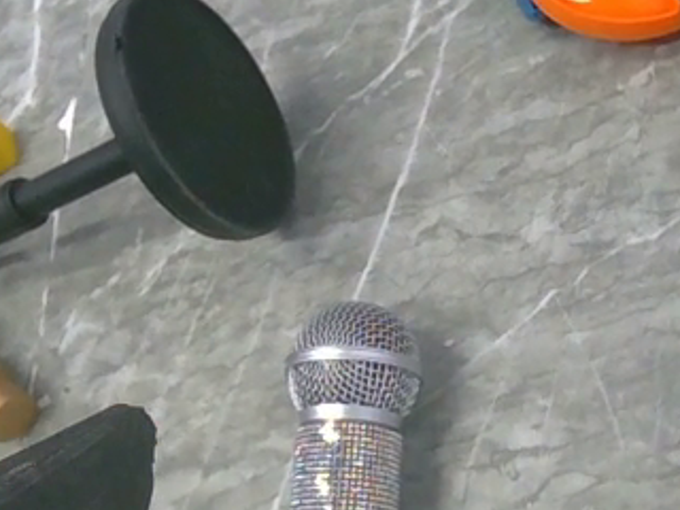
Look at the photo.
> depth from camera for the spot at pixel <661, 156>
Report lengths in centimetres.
I'd say 35.8 cm.
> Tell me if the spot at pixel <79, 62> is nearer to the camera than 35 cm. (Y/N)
N
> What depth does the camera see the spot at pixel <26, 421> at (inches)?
17.3 in.
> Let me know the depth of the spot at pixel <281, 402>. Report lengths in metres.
Approximately 0.389 m.
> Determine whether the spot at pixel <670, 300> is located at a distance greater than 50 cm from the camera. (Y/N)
N
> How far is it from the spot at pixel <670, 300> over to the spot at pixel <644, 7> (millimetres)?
The distance is about 118 mm.
